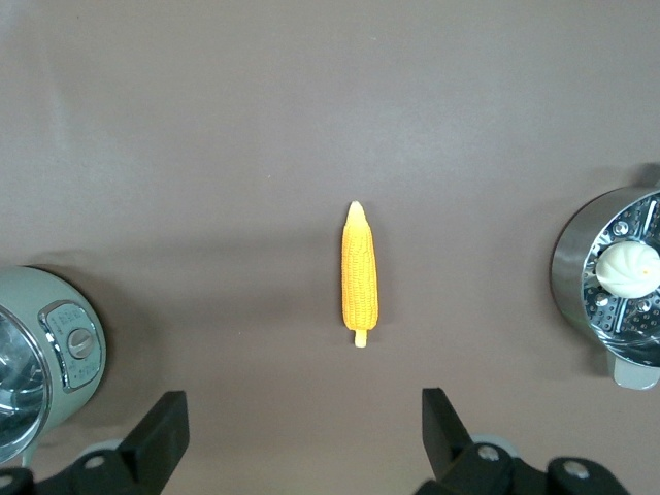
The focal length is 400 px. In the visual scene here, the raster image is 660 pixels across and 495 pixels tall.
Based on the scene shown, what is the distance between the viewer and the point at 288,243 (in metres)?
0.584

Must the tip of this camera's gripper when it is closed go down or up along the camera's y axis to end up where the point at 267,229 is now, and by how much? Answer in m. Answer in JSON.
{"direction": "up", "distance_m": 0.088}

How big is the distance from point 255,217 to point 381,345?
10.58 inches

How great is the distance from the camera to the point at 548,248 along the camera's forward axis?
0.569 m

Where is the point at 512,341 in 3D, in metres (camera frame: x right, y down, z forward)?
(0.268, 0.139, 0.594)

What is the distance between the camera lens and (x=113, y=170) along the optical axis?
0.576 m

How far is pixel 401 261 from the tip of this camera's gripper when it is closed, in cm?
43.4

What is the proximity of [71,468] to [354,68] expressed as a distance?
1.775ft

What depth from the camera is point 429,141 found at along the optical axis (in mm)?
551

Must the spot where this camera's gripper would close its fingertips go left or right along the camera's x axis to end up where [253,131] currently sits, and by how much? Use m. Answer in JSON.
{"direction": "left", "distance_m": 0.101}

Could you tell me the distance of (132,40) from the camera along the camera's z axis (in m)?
0.545

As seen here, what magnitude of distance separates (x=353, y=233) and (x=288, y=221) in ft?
0.326

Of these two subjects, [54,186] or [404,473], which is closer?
[54,186]

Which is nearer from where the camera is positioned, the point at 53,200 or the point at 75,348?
the point at 75,348

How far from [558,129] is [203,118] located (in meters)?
0.491

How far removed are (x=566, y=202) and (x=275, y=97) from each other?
1.417 feet

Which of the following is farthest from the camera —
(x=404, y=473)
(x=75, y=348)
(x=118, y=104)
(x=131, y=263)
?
(x=404, y=473)

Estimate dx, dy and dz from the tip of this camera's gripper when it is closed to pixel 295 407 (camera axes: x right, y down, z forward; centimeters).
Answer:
(-4.8, 19.0, 46.2)

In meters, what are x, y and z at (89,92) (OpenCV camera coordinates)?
(-0.344, -0.222, 0.559)

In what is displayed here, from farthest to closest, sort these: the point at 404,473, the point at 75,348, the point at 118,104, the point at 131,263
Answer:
the point at 404,473 → the point at 131,263 → the point at 118,104 → the point at 75,348

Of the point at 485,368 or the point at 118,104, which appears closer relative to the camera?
the point at 118,104

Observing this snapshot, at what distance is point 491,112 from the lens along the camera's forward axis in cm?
54.1

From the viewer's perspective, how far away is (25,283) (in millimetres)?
529

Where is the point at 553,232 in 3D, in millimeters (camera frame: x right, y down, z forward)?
(314, -24, 565)

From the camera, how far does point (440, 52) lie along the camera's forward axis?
1.742ft

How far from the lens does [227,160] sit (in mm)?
567

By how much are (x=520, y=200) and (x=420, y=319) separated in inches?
8.71
